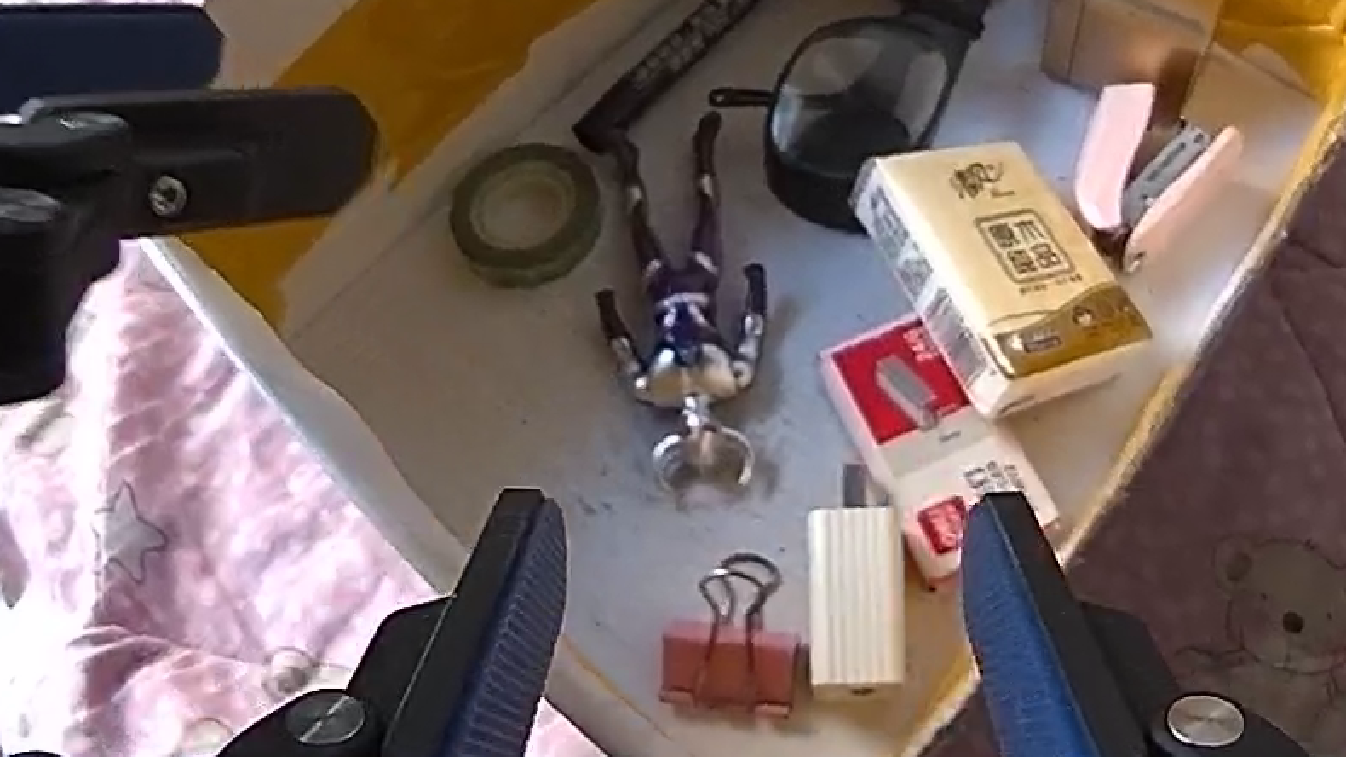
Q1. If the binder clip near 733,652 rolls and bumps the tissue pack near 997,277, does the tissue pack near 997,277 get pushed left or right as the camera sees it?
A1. Right

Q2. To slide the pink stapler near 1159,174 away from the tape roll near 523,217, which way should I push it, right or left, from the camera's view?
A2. Right

